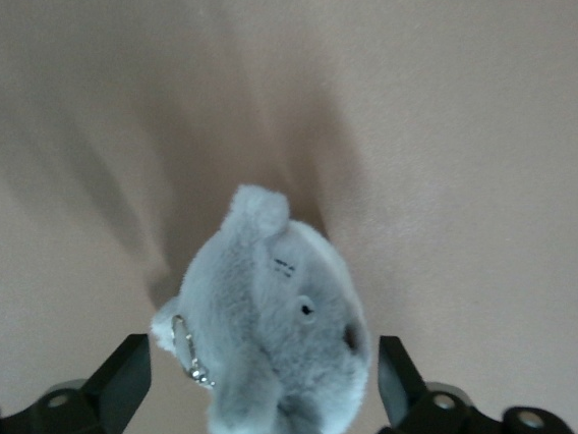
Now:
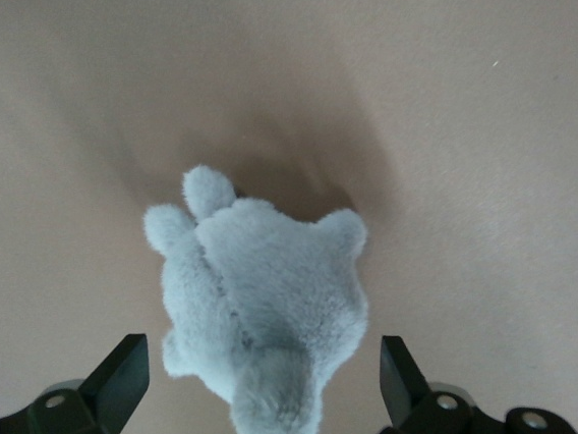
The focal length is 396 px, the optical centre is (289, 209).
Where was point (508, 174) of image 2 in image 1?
[489, 95]
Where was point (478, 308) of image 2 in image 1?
[436, 240]
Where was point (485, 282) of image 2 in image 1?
[448, 213]
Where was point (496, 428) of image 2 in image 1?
on the gripper
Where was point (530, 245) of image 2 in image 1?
[496, 174]
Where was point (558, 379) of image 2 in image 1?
[495, 313]
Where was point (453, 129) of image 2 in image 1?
[443, 36]
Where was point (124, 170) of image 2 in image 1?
[28, 40]
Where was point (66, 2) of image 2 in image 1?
out of view
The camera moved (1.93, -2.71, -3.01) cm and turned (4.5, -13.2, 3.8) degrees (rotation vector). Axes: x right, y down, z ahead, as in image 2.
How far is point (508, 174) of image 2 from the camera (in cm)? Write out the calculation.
In image 1: (489, 95)
Lens distortion: small
Without the rotation = (489, 95) rotated by (-4.5, 13.2, -3.8) degrees = (606, 95)
Parallax in x = 606 - 508 = 98 px
Pixels from centre = 606 - 289 = 317 px
Depth = (focal length * move right - pixels from centre * move ahead) / parallax = (396 * 1.93 - 317 * (-3.01)) / 98 = (764.28 - (-954.17)) / 98 = 1718.45 / 98 = 17.5 cm
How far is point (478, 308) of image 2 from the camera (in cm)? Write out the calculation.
In image 1: (436, 240)
Lens distortion: small
Without the rotation = (436, 240) rotated by (-4.5, 13.2, -3.8) degrees = (557, 263)
Parallax in x = 557 - 478 = 79 px
Pixels from centre = 557 - 289 = 268 px
Depth = (focal length * move right - pixels from centre * move ahead) / parallax = (396 * 1.93 - 268 * (-3.01)) / 79 = (764.28 - (-806.68)) / 79 = 1570.96 / 79 = 19.9 cm
